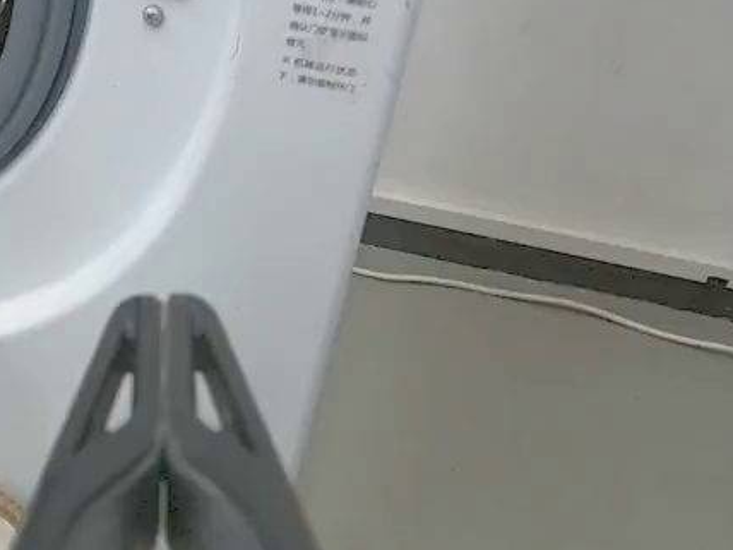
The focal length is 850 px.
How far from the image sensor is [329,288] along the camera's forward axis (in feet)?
1.25

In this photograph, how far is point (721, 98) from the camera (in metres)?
0.88

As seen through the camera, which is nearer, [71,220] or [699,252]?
[71,220]

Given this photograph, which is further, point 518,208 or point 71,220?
point 518,208

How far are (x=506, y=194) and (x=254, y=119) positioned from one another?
0.66 m

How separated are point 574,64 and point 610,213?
172 millimetres

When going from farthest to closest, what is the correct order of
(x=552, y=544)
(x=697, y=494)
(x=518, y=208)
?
(x=518, y=208) → (x=697, y=494) → (x=552, y=544)

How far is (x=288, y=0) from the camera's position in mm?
305

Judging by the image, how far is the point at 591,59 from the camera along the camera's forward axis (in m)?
0.87

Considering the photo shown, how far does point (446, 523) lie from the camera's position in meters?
0.74

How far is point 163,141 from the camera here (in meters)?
0.36

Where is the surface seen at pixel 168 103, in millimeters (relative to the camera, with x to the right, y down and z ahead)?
(-84, -74, 353)

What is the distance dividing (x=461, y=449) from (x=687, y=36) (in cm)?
42.6

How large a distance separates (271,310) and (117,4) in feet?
0.50

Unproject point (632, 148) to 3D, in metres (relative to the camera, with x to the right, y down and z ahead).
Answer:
(0.252, -0.125, 0.916)

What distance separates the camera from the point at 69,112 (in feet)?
1.19

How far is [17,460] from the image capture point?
484mm

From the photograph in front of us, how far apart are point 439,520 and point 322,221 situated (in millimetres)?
452

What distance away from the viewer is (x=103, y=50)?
0.34 metres

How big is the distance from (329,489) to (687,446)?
0.35 m

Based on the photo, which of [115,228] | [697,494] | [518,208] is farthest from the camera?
[518,208]

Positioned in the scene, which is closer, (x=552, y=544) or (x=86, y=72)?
(x=86, y=72)

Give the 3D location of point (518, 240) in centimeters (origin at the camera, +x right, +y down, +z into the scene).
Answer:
(15.8, -3.8, 99.0)
